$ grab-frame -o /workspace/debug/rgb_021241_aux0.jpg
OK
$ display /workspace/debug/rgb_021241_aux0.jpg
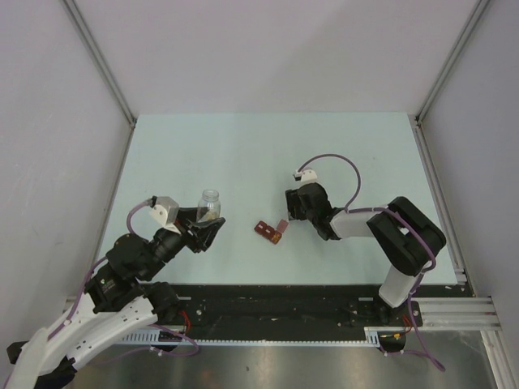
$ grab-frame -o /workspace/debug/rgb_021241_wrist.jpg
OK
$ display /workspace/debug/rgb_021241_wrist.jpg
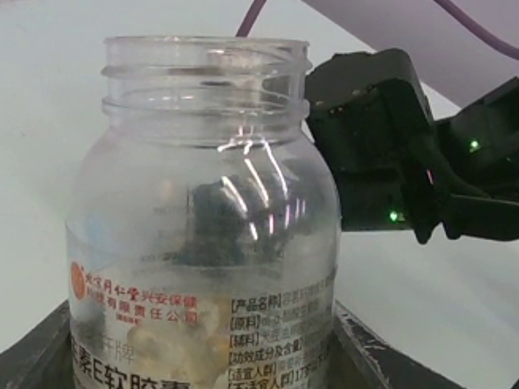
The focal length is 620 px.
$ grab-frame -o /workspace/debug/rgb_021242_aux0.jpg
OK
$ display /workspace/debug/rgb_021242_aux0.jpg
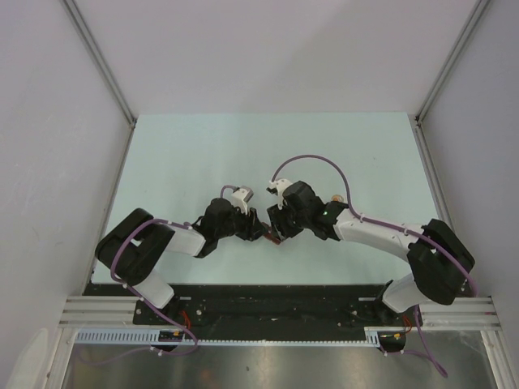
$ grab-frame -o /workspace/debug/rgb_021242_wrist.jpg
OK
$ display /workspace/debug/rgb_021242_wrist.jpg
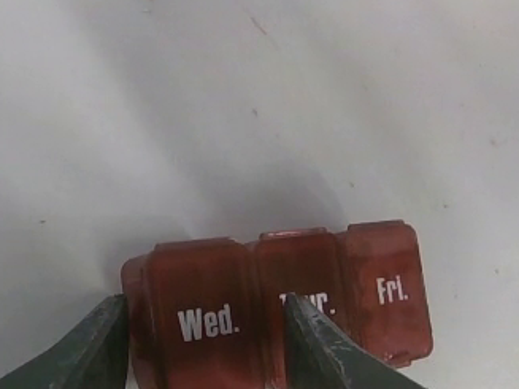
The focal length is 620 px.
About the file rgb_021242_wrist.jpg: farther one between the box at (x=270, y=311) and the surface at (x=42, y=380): The box at (x=270, y=311).
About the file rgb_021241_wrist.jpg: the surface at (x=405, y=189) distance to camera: 0.41 meters.
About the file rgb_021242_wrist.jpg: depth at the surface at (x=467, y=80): 0.25 meters.
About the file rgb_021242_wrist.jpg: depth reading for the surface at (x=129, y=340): 0.14 meters.
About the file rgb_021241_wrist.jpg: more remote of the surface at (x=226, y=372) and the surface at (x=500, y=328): The surface at (x=500, y=328).
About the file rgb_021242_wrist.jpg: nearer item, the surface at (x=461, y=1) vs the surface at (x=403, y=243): The surface at (x=403, y=243).
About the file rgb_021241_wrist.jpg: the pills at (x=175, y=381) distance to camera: 0.10 meters.
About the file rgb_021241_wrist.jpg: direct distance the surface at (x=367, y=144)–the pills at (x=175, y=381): 0.30 meters.
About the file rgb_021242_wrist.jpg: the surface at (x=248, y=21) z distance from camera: 0.20 meters.
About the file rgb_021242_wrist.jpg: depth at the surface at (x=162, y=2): 0.18 meters.
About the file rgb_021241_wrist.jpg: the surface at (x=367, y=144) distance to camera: 0.38 meters.
